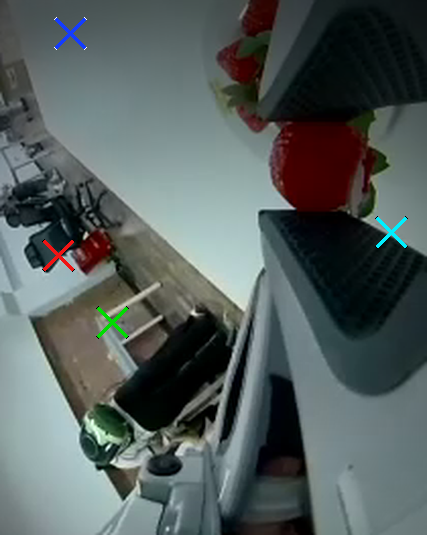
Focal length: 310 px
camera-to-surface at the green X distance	378 cm
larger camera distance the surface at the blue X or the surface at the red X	the surface at the red X
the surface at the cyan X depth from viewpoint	23 cm
